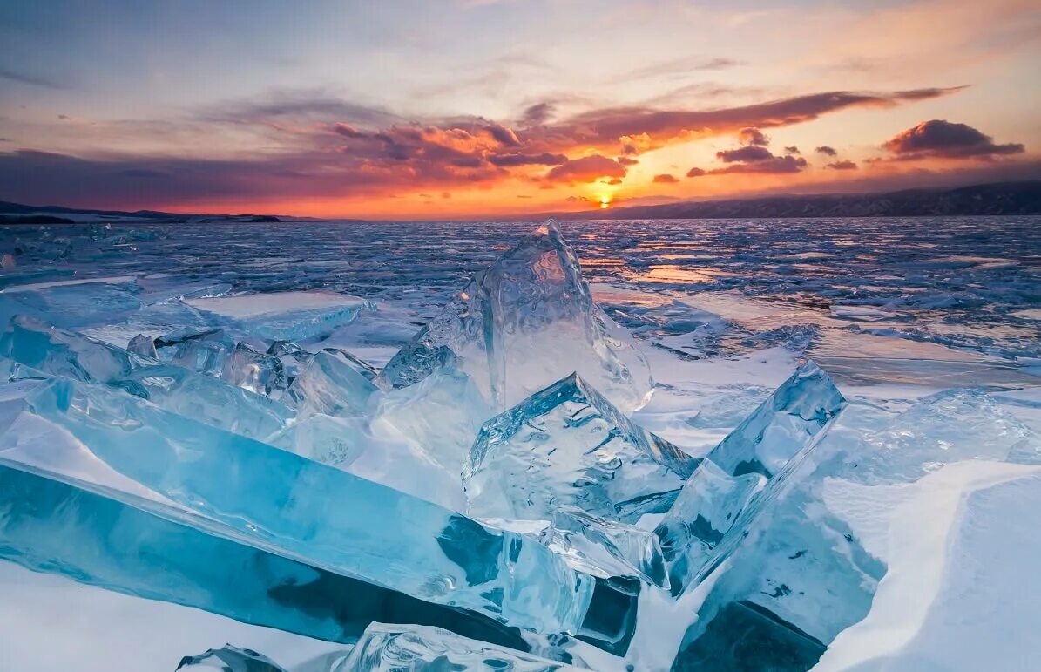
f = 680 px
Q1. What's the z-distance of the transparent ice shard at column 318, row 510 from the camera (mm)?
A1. About 1083 mm from the camera.

